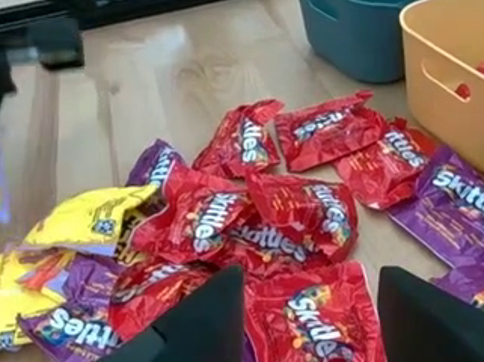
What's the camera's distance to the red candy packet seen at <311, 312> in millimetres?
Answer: 249 mm
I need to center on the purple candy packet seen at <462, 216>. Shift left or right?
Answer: Right
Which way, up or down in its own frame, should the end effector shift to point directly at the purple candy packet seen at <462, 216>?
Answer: Down
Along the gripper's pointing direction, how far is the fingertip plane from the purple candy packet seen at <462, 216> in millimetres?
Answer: 177 mm
